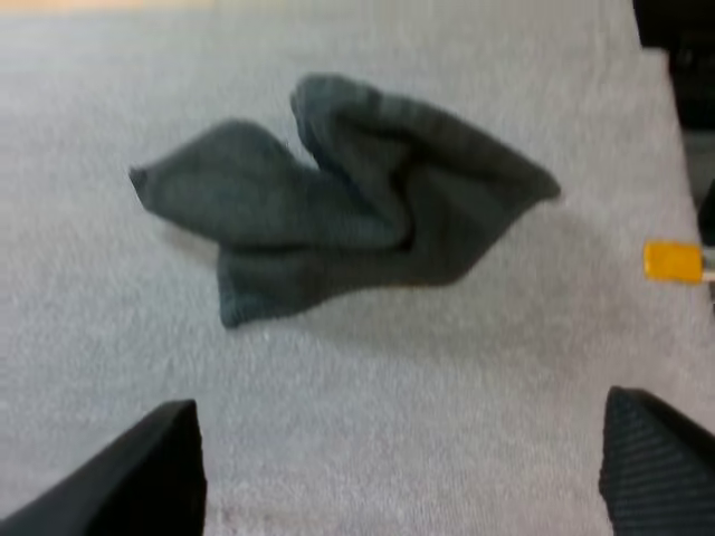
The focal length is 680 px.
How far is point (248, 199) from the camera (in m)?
0.436
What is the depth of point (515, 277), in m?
0.445
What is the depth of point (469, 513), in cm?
37.2
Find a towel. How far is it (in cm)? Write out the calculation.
Location: (410, 192)
Opposite edges: (294, 90), (397, 284)
Apparent size = sqrt((397 - 294)**2 + (284 - 90)**2) = 220 px
True size ~ 13.6 cm
Depth = focal length * true size / apparent size = 680 * 13.6 / 220 = 42.0 cm
